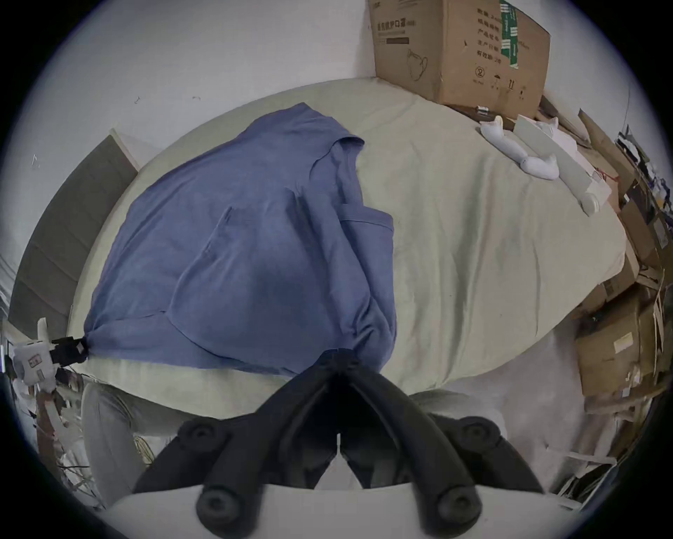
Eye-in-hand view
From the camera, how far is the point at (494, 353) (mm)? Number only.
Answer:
132
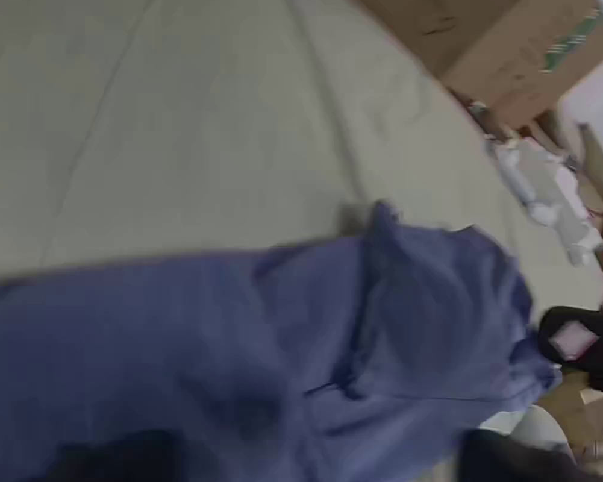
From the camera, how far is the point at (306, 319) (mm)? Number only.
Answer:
174
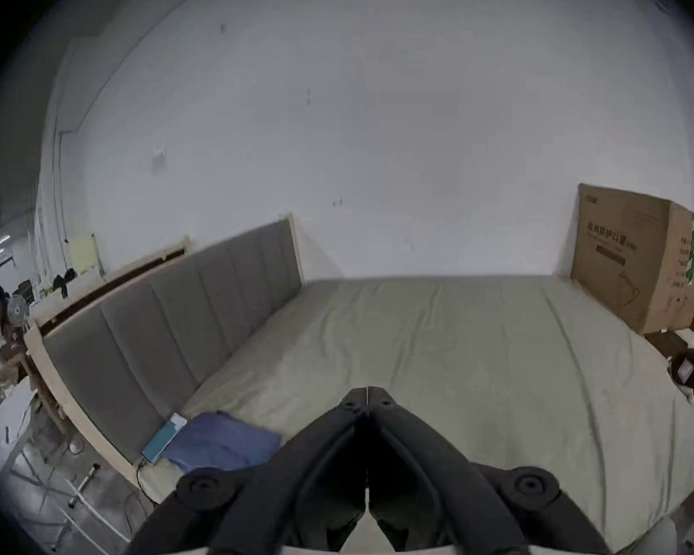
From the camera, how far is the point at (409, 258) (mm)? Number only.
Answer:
1142
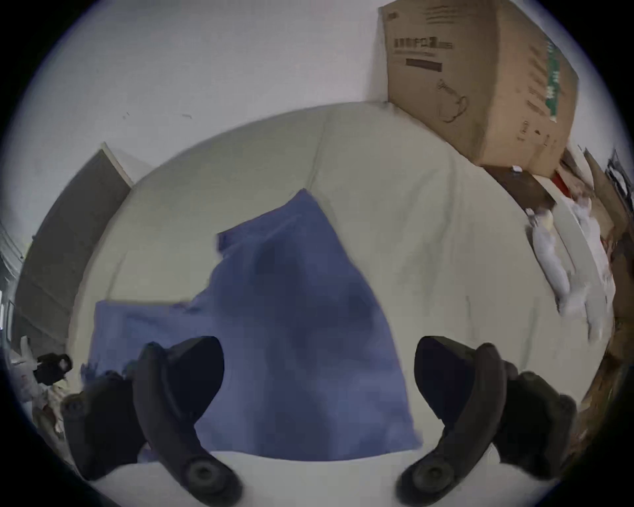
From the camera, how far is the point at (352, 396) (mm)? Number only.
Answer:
147
